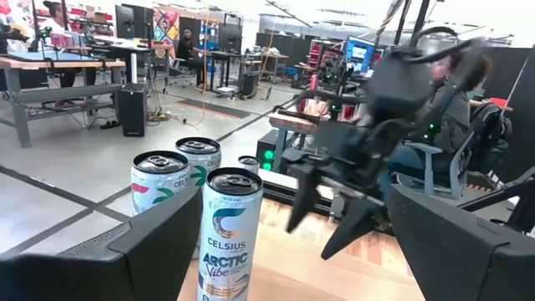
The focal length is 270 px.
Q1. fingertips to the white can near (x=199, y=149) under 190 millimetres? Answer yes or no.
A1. no

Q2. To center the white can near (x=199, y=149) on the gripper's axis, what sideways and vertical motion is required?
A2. left 94 millimetres, down 51 millimetres

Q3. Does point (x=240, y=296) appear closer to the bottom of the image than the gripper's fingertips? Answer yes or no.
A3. yes

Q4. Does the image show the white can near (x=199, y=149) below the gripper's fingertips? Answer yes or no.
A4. no

